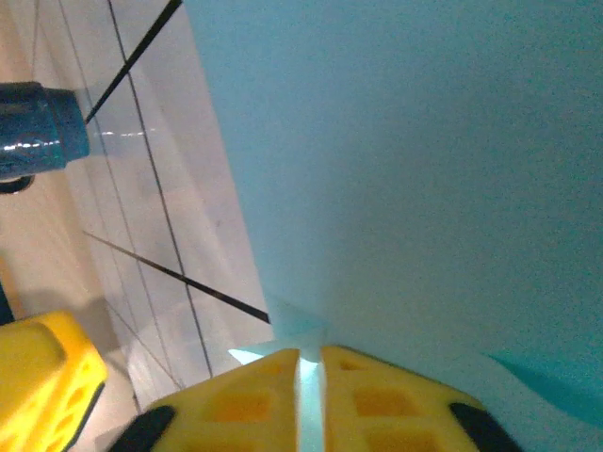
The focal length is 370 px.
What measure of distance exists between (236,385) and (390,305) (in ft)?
0.11

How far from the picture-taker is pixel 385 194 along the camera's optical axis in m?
0.07

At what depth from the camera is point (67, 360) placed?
0.341 feet

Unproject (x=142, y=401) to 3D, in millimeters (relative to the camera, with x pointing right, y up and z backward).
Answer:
(-222, -240, -517)

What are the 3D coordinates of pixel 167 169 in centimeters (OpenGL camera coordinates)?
(-5.7, 2.6, -15.8)

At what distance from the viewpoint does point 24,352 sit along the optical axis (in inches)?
3.95

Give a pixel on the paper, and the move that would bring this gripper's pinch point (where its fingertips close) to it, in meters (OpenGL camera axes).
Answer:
(424,169), offset (0.018, 0.044, 0.033)

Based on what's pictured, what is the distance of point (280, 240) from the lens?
10.2 cm

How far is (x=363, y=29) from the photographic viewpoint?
61 millimetres

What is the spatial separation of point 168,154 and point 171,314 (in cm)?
11.6

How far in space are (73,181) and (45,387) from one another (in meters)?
0.39

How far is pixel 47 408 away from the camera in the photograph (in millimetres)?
104

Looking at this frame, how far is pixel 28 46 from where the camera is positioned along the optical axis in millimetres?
401

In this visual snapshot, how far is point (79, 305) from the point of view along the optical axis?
567 millimetres

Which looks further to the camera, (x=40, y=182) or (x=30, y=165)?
(x=40, y=182)

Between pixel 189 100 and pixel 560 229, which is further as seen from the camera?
pixel 189 100

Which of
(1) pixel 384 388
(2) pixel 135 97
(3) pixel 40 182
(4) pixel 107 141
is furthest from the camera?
(3) pixel 40 182

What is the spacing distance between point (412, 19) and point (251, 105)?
4.9 cm
